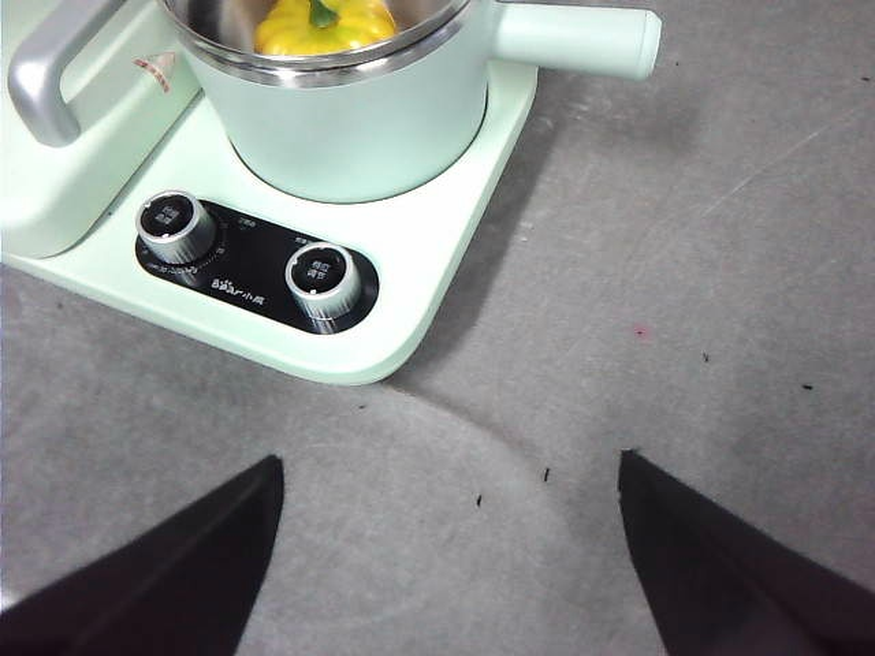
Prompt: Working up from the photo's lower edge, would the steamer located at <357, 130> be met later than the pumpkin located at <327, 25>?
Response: no

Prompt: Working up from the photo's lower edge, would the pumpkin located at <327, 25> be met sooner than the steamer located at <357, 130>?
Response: no

